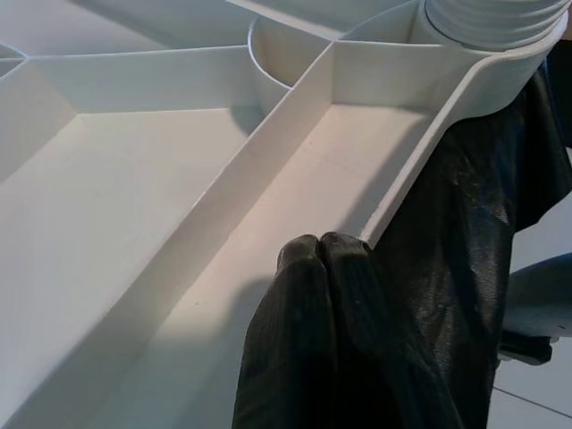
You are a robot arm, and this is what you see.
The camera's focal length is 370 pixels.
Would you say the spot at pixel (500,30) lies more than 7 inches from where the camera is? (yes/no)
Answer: No.
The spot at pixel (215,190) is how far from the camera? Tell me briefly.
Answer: Close to 5.5 inches.
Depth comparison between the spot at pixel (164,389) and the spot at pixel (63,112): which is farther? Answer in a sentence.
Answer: The spot at pixel (63,112) is further away.
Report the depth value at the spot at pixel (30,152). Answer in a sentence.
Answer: The spot at pixel (30,152) sits about 8.0 inches away.
